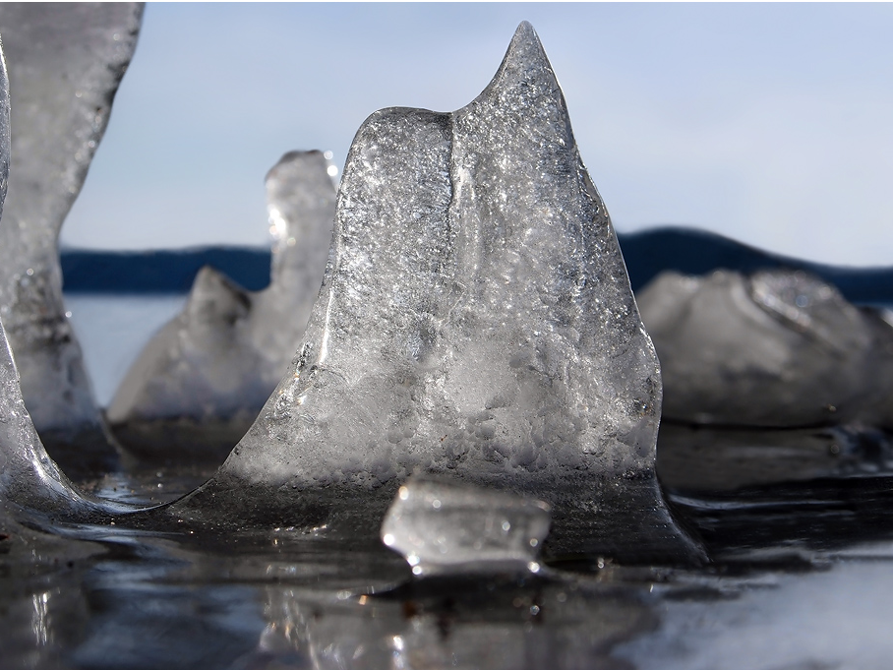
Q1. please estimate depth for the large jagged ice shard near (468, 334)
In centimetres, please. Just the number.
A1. 49.1

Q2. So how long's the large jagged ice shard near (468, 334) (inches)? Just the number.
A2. 7.1

